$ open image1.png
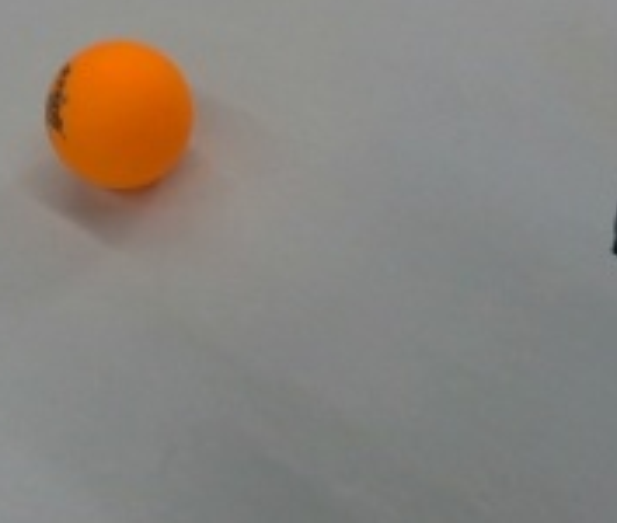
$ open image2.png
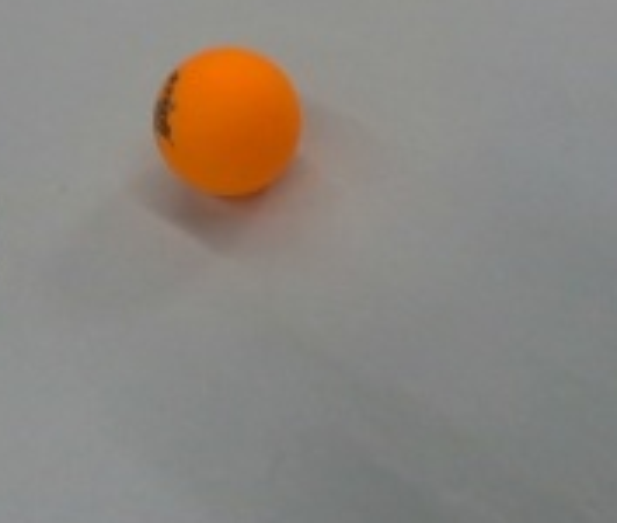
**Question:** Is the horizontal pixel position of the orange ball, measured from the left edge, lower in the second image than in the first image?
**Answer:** no

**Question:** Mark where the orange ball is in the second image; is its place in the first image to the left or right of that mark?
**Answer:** left

